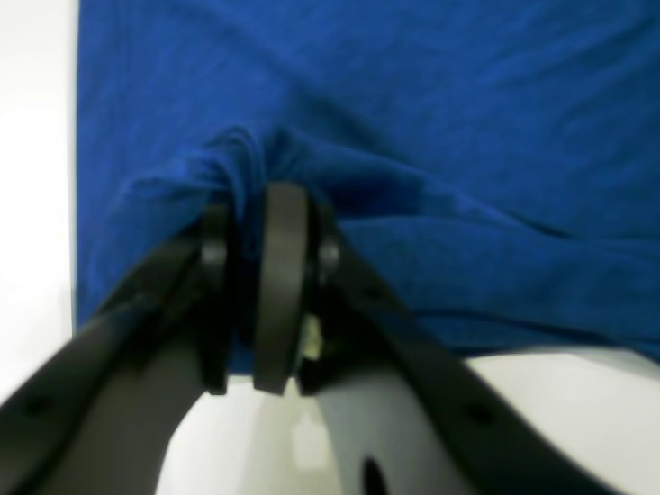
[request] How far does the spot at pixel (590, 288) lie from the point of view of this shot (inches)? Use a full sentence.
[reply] Relative to the camera, the spot at pixel (590, 288) sits at a depth of 7.4 inches.
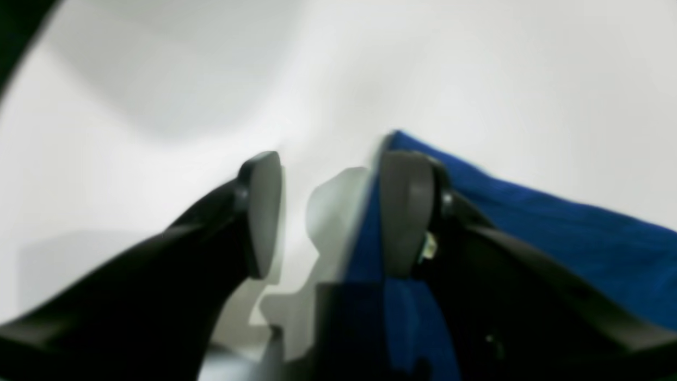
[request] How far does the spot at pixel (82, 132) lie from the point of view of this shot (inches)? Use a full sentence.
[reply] Relative to the camera, the spot at pixel (82, 132) sits at a depth of 4.5 inches.
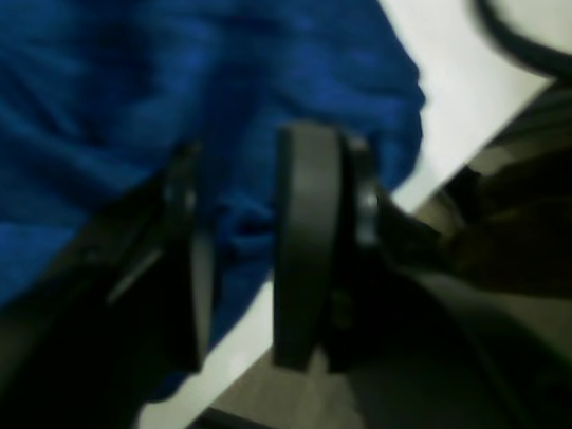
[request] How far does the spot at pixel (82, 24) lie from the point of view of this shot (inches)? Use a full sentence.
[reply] Relative to the camera, the spot at pixel (82, 24) sits at a depth of 7.5 inches.
